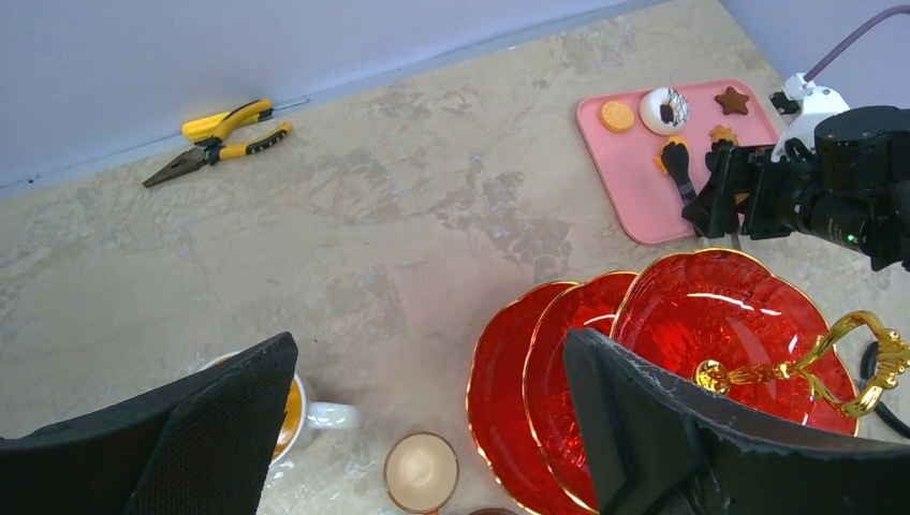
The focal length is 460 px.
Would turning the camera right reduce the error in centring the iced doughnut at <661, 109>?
Yes.

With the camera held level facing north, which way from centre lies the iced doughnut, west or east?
East.

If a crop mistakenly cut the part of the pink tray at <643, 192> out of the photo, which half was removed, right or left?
Right.

